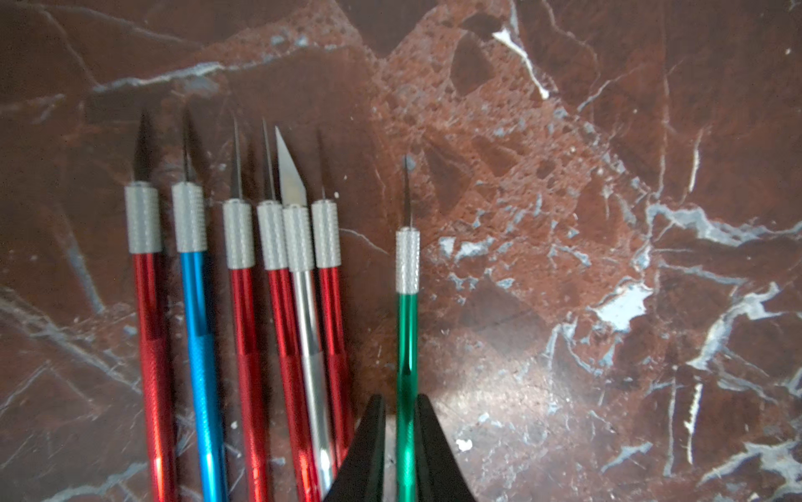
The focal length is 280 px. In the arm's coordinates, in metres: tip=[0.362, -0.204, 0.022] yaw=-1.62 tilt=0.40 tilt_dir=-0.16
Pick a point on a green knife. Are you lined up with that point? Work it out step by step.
Green knife: pixel (408, 331)
Spot straight below the gripper: (398, 399)
Gap right in the image ≈ 0.004 m
Gap up in the image ≈ 0.023 m
Image right, in the arm's axes = (cos(yaw), sin(yaw)) = (cos(-1.62), sin(-1.62)) = (-0.049, -0.999)
Image up, in the arm's axes = (-sin(yaw), cos(yaw)) = (0.999, -0.049)
Move = gap right · image right + gap up · image up = 0.004 · (-0.049, -0.999) + 0.023 · (0.999, -0.049) = (0.023, -0.005) m
Target = tip + move = (0.362, -0.204) + (0.023, -0.005) = (0.385, -0.209) m
Length of the move = √(0.023² + (-0.005)²) = 0.024 m
Lined up (within 0.02 m)? 0.024 ≥ 0.02, so no
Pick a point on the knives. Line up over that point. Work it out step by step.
Knives: pixel (245, 325)
Spot straight below the gripper: (398, 399)
Gap right in the image ≈ -0.051 m
Gap up in the image ≈ 0.027 m
Image right, in the arm's axes = (cos(yaw), sin(yaw)) = (cos(-1.62), sin(-1.62)) = (-0.049, -0.999)
Image up, in the arm's axes = (-sin(yaw), cos(yaw)) = (0.999, -0.049)
Move = gap right · image right + gap up · image up = -0.051 · (-0.049, -0.999) + 0.027 · (0.999, -0.049) = (0.029, 0.050) m
Target = tip + move = (0.362, -0.204) + (0.029, 0.050) = (0.391, -0.154) m
Length of the move = √(0.029² + 0.050²) = 0.058 m
Lined up before the move (within 0.02 m)? 0.058 ≥ 0.02, so no
